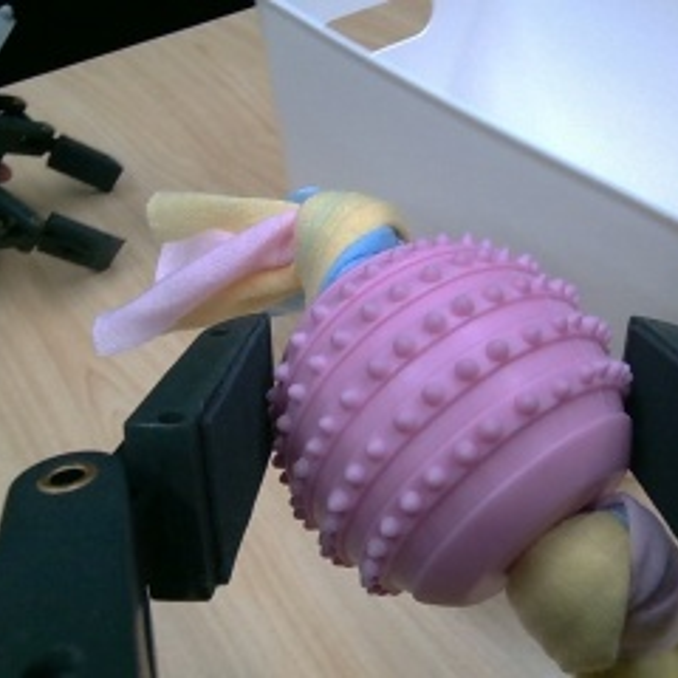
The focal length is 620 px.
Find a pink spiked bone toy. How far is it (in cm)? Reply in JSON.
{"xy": [453, 425], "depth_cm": 7.8}
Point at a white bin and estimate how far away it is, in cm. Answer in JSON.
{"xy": [673, 142], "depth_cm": 33.0}
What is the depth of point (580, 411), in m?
0.082
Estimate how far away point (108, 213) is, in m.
0.391
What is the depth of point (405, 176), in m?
0.237
